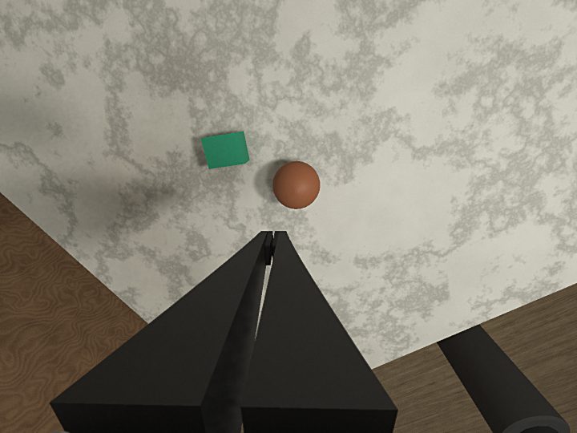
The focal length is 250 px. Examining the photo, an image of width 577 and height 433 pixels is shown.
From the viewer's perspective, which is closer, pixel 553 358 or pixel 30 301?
pixel 30 301

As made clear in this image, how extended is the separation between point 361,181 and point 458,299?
0.187 m

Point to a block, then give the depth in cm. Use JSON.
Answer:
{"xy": [225, 150], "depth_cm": 21.1}

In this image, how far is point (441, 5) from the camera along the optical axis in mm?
188

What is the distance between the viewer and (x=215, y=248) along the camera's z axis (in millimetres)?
272

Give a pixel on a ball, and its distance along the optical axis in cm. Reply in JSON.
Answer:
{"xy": [296, 184], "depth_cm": 20.0}

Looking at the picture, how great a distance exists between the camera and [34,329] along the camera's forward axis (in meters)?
0.435

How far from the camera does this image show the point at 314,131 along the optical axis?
0.735ft

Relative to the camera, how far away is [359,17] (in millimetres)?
192

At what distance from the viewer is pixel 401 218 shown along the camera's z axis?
251 mm

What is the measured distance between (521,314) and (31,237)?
2041 millimetres

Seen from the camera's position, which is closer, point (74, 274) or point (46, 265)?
point (46, 265)

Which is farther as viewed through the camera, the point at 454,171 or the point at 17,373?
the point at 17,373

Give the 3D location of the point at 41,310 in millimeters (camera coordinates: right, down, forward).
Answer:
(-460, 175, 457)

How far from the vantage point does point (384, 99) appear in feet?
0.698

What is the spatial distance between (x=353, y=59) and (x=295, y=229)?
0.161 m

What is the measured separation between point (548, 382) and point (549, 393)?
109 mm

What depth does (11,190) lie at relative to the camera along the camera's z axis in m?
0.256

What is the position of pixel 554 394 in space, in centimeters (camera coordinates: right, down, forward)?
(168.0, 111.9, 154.8)
